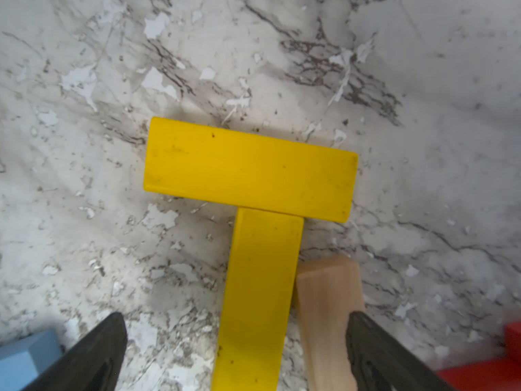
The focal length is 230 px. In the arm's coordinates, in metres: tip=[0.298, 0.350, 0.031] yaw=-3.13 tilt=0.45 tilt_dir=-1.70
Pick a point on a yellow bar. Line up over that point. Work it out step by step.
Yellow bar: at (260, 278)
Where the gripper would land: (230, 318)
Error right in the image ≈ 0.013 m
Error up in the image ≈ 0.017 m
Image right, in the arm's axes = (cos(yaw), sin(yaw)) = (cos(-3.13), sin(-3.13)) = (-1.000, -0.012)
Image up, in the arm's axes = (-sin(yaw), cos(yaw)) = (0.012, -1.000)
Move = error right · image right + error up · image up = 0.013 · (-1.000, -0.012) + 0.017 · (0.012, -1.000) = (-0.013, -0.017) m
New position = tip + move = (0.298, 0.350) + (-0.013, -0.017) = (0.285, 0.333) m
Distance to move = √((-0.013)² + (-0.017)²) = 0.021 m
Lined up already (within 0.02 m)? 0.021 ≥ 0.02, so no
